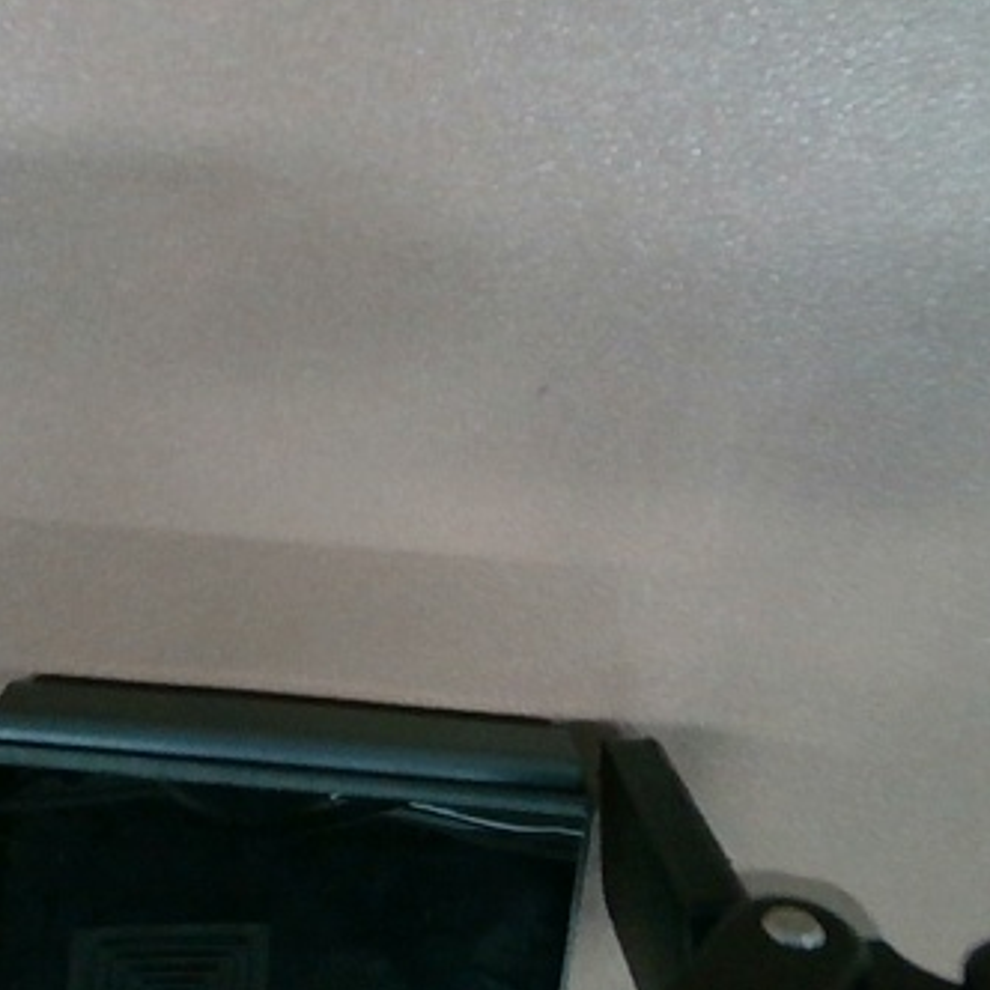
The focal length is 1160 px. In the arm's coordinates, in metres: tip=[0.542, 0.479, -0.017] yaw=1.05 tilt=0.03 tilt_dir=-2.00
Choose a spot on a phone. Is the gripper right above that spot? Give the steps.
Phone: pixel (272, 893)
Spot straight below the gripper: (262, 764)
Gap right in the picture: about 0.003 m
Gap up in the picture: about 0.001 m
Picture right, in the arm's axes = (cos(yaw), sin(yaw)) = (cos(1.05), sin(1.05)) = (0.498, 0.867)
Picture up, in the arm's axes = (-sin(yaw), cos(yaw)) = (-0.867, 0.498)
Move = gap right * picture right + gap up * picture up = 0.003 * (0.498, 0.867) + 0.001 * (-0.867, 0.498) = (0.001, 0.003) m
New position = tip + move = (0.542, 0.479) + (0.001, 0.003) = (0.543, 0.482) m
Length of the move = sqrt(0.001^2 + 0.003^2) = 0.003 m
Lined up (within 0.02 m)? 0.003 < 0.02, so yes
